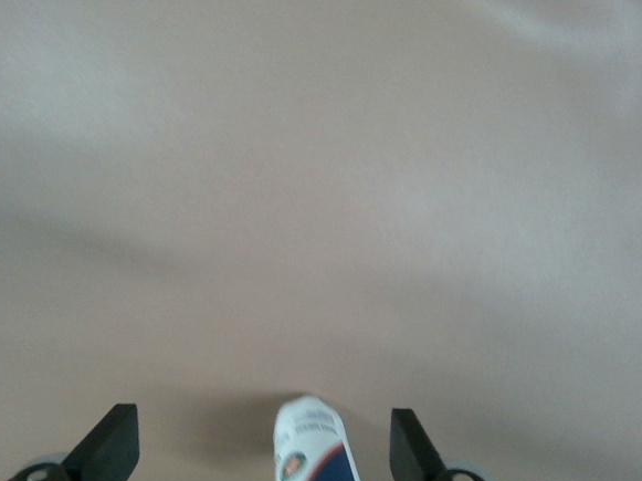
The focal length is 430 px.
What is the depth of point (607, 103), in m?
0.422
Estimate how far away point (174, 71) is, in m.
0.395
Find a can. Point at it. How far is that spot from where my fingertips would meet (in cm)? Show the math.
Where the fingertips would meet: pixel (264, 432), depth ≈ 16.4 cm
Can: pixel (317, 478), depth ≈ 32.5 cm
Ahead = object depth - fingertip depth = 32.5 - 16.4 = 16.1 cm
Right of the fingertips ≈ 3.0 cm
Down from the fingertips ≈ 9.6 cm
Total distance = √(ahead² + right² + down²) = √(16.1² + 3.0² + 9.6²) = 19.0 cm
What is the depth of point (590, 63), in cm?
41.4
